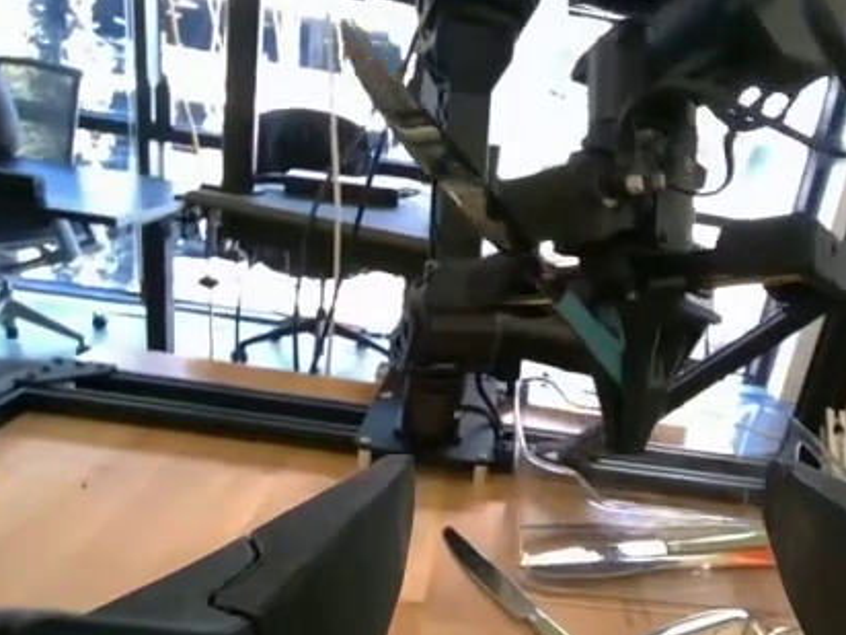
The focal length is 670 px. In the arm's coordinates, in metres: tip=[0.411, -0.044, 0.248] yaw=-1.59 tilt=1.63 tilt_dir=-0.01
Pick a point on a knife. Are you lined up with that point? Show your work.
Knife: pixel (485, 570)
Spot straight below the gripper: below the picture
Gap right in the picture ≈ 0.003 m
Gap up in the picture ≈ 0.329 m
Picture right, in the arm's axes = (cos(yaw), sin(yaw)) = (cos(-1.59), sin(-1.59)) = (-0.019, -1.000)
Picture up, in the arm's axes = (-sin(yaw), cos(yaw)) = (1.000, -0.019)
Move = gap right * picture right + gap up * picture up = 0.003 * (-0.019, -1.000) + 0.329 * (1.000, -0.019) = (0.329, -0.009) m
New position = tip + move = (0.411, -0.044) + (0.329, -0.009) = (0.740, -0.053) m
Distance to move = sqrt(0.329^2 + (-0.009)^2) = 0.329 m
Lined up (within 0.02 m)? 0.329 >= 0.02, so no
